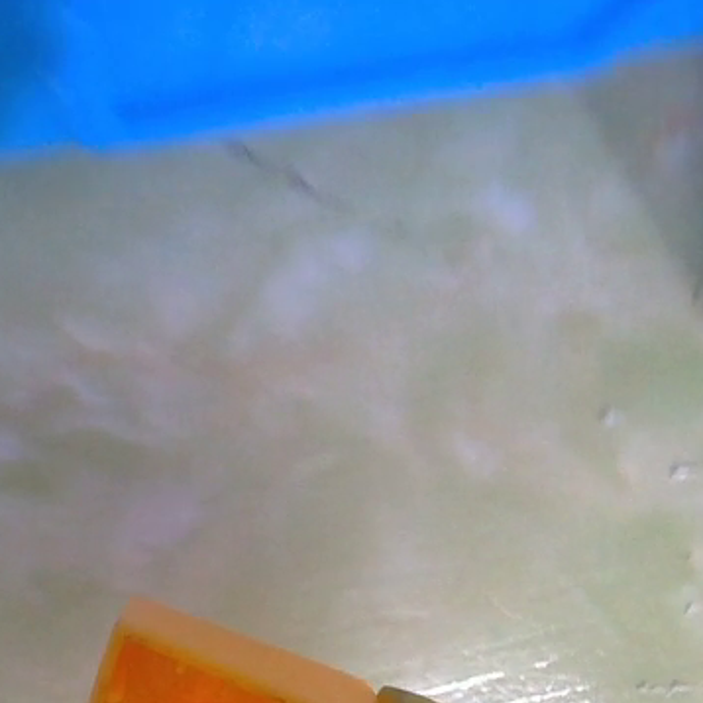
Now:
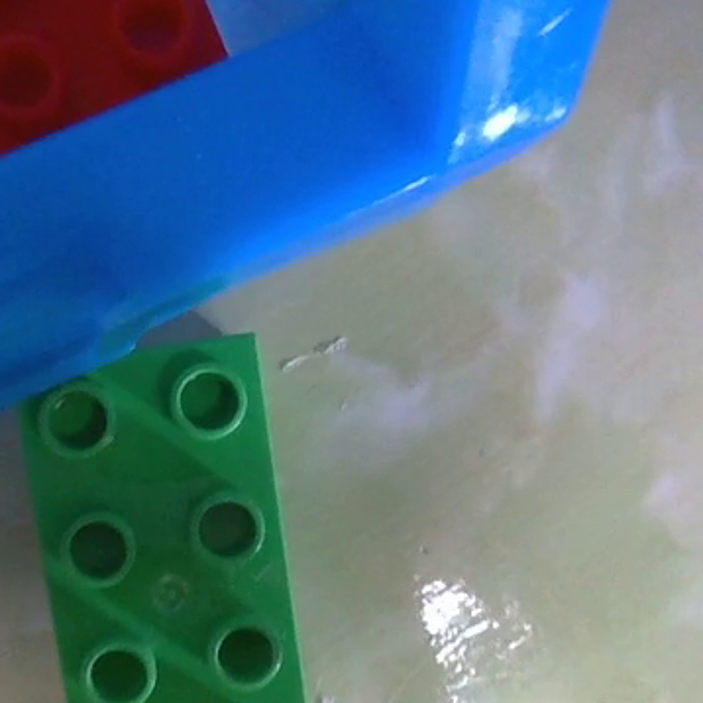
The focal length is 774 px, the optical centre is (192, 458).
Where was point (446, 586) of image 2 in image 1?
out of view
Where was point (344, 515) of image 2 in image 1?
out of view
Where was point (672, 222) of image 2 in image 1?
out of view
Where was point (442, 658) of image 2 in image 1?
out of view
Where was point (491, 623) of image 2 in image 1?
out of view
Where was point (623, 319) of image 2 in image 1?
out of view
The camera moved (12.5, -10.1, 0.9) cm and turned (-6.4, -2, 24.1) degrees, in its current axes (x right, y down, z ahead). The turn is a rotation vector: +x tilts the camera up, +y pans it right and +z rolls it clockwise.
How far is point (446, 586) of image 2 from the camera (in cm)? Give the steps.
Same point in image 1: out of view, so can't triangulate
Estimated depth ≈ 12.2 cm
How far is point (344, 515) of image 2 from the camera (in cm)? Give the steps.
Same point in image 1: out of view, so can't triangulate
Estimated depth ≈ 12.0 cm
